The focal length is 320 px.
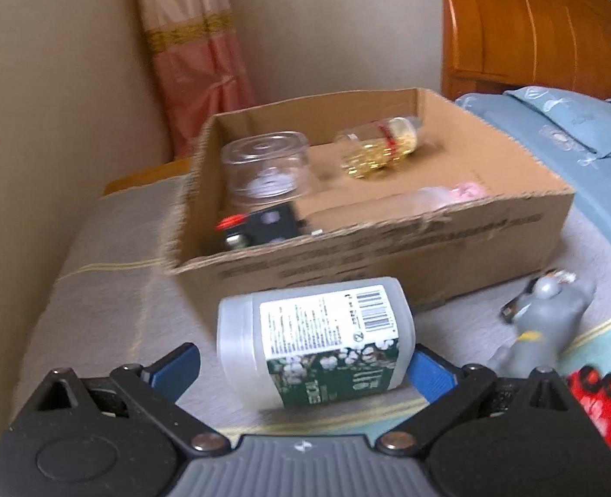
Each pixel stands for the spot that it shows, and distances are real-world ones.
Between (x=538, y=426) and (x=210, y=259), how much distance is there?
13.5 cm

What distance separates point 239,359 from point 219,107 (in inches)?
30.92

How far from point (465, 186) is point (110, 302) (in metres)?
0.293

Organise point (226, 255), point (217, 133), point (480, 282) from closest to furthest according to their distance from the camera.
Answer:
point (226, 255) < point (480, 282) < point (217, 133)

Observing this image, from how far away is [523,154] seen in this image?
200 millimetres

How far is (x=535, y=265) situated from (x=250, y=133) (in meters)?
0.303

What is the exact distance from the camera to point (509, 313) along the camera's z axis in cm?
17.6

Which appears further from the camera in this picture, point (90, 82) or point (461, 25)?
point (461, 25)

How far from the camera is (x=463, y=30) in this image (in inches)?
30.22

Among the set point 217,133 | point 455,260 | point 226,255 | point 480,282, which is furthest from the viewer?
point 217,133

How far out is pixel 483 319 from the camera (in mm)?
187

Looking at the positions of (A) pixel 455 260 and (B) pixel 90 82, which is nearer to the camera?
(A) pixel 455 260

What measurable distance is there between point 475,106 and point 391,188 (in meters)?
0.793

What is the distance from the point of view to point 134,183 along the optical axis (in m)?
0.376

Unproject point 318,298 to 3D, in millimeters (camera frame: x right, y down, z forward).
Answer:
(5, 20, 129)

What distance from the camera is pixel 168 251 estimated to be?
0.149 meters

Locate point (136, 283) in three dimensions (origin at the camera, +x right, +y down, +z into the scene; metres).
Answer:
(-0.140, 0.027, 0.242)

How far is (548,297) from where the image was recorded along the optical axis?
136 millimetres

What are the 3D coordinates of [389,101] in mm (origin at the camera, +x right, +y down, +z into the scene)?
(98, -173, 343)

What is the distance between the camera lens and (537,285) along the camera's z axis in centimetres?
14.4

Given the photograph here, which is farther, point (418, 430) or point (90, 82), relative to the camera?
point (90, 82)

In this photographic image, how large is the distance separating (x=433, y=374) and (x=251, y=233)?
124 millimetres

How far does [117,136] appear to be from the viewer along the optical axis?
0.531 m
